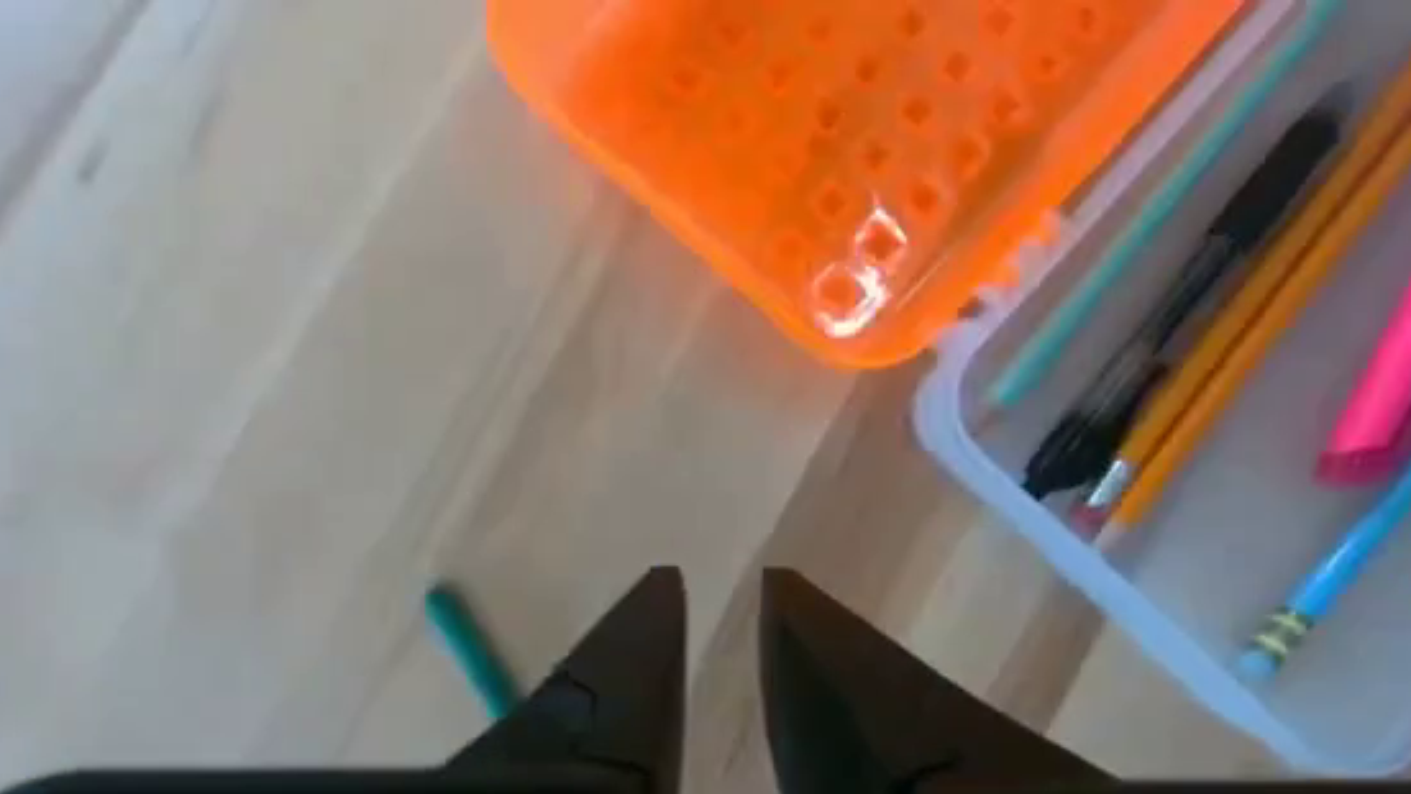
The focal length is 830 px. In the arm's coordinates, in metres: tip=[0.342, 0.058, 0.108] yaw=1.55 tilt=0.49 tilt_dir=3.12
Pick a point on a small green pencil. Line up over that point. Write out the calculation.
Small green pencil: at (472, 651)
Going straight down, the gripper lands at: (698, 601)
Offset right in the image: about -0.058 m
Offset up in the image: about -0.013 m
Image right, in the arm's axes = (cos(yaw), sin(yaw)) = (cos(1.55), sin(1.55)) = (0.021, 1.000)
Image up, in the arm's axes = (-sin(yaw), cos(yaw)) = (-1.000, 0.021)
Move = offset right * image right + offset up * image up = -0.058 * (0.021, 1.000) + (-0.013) * (-1.000, 0.021) = (0.012, -0.058) m
New position = tip + move = (0.342, 0.058) + (0.012, -0.058) = (0.354, 0.000) m
Length of the move = sqrt(0.012^2 + (-0.058)^2) = 0.059 m
Lined up already (within 0.02 m)? 0.059 >= 0.02, so no
